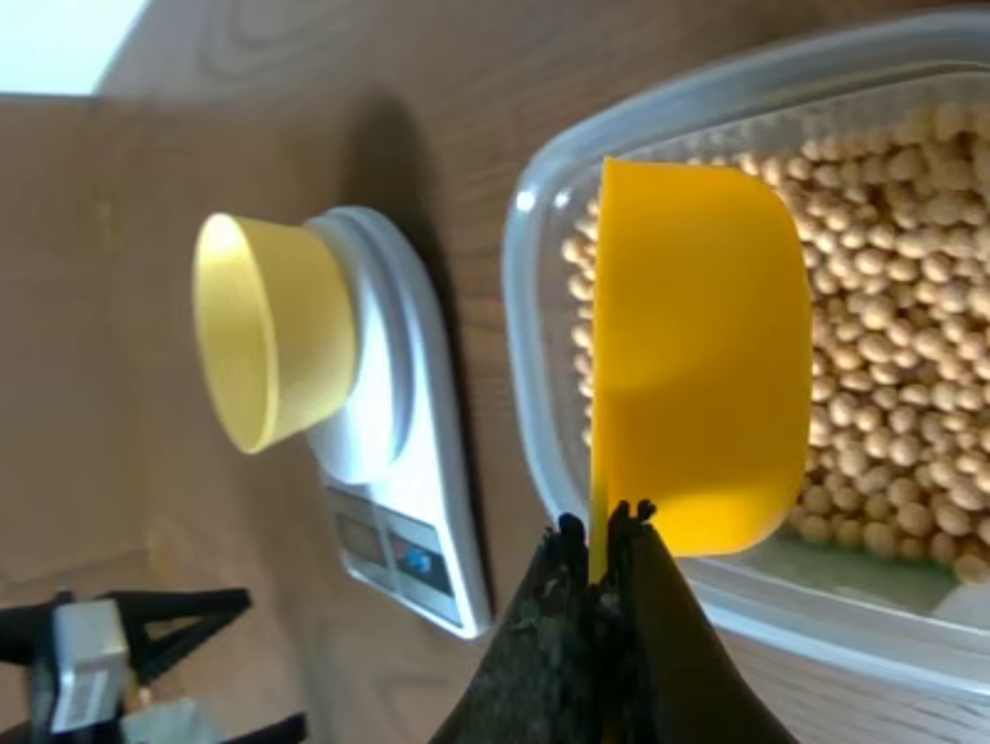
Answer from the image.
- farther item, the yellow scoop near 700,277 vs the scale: The scale
